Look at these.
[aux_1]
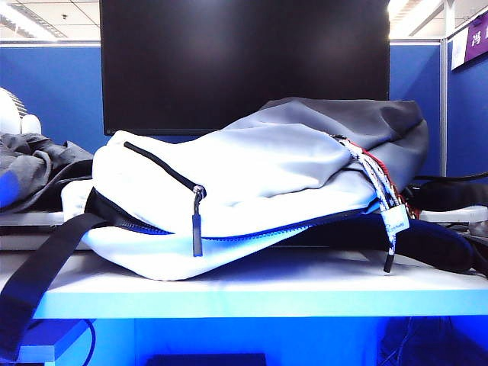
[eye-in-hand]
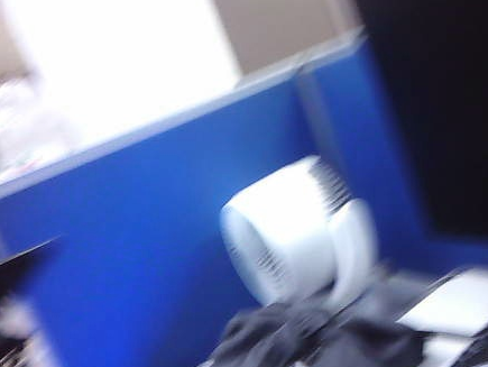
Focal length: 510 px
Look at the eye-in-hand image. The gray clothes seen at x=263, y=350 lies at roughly 0.615 m from the camera.
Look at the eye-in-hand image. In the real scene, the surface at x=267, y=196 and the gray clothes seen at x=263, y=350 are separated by 0.240 m, point to point.
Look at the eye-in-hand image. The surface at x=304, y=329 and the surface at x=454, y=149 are 0.276 m apart.
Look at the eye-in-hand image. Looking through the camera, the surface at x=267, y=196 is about 0.773 m away.
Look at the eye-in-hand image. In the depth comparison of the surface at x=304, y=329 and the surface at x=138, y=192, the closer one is the surface at x=304, y=329.
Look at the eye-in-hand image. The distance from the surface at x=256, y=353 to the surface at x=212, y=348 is 0.252 m.
